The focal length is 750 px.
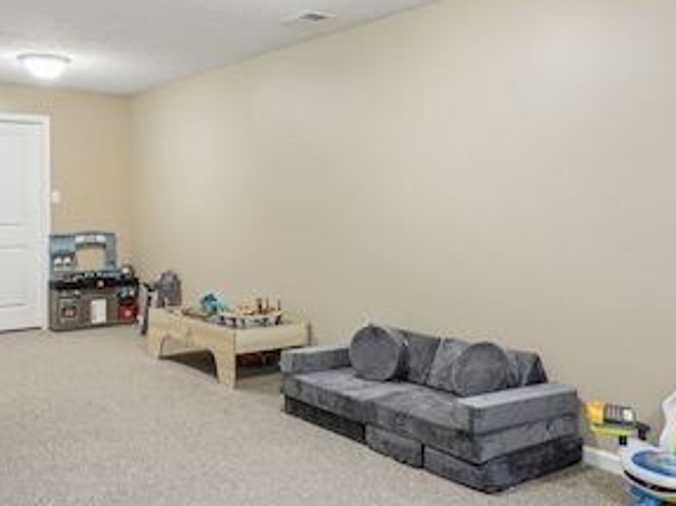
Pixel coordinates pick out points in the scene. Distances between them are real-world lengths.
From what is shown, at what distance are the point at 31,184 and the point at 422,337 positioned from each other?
4601 mm

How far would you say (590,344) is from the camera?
3778 mm

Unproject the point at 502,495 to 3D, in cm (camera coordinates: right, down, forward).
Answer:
(71, 105, 341)

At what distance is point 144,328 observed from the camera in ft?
23.4

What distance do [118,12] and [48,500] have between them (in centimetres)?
284

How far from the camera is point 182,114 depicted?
690cm

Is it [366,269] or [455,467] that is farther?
[366,269]

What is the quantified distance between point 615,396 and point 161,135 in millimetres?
5049

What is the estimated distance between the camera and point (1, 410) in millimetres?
4482

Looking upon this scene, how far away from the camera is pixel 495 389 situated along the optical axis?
3775 millimetres

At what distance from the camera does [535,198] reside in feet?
13.0

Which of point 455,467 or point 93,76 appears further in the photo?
point 93,76

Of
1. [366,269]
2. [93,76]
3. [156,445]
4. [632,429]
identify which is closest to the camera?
[632,429]

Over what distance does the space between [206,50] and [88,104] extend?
240cm

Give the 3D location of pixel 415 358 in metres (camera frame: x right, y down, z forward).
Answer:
(0.43, 0.60, 4.36)

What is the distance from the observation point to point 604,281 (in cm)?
370

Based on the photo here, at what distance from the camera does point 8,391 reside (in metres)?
4.92

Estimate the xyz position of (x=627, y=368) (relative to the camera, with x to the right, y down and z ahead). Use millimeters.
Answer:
(1335, 527, 3632)

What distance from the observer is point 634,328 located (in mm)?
3599

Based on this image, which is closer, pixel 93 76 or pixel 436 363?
pixel 436 363

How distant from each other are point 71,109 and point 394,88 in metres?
4.06

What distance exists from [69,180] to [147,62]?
197 cm

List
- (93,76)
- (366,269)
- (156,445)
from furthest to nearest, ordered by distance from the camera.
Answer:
(93,76)
(366,269)
(156,445)
